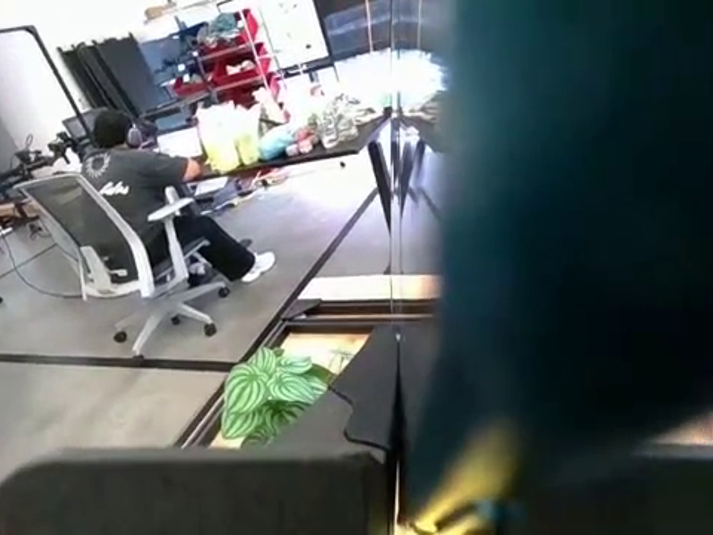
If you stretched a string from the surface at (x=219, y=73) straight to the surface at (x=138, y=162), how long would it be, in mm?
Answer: approximately 2238 mm
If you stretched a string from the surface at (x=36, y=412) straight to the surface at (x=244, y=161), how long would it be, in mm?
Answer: approximately 1576 mm
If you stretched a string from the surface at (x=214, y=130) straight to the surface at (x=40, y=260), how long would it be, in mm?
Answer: approximately 2853 mm
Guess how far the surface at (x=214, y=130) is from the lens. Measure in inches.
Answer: approximately 89.8 in
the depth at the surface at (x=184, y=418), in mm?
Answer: approximately 1995 mm
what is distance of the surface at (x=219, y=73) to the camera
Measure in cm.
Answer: approximately 424.2 cm
